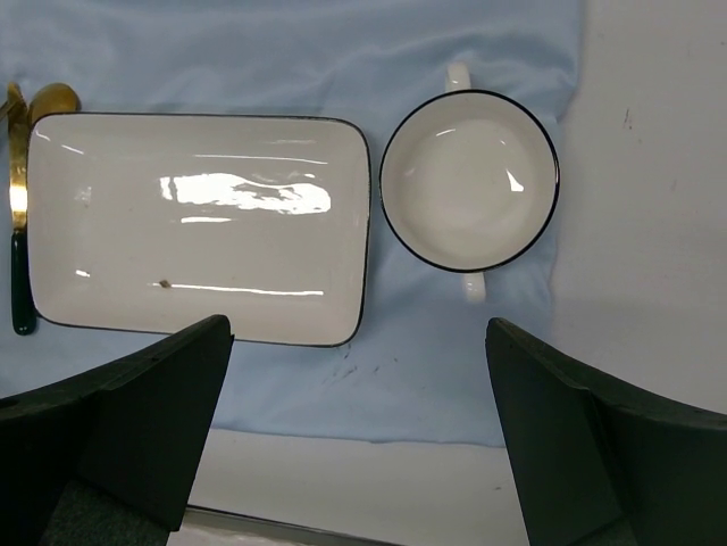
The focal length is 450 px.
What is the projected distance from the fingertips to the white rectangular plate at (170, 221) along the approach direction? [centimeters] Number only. 15
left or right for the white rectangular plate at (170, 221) left
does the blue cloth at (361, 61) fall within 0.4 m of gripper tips yes
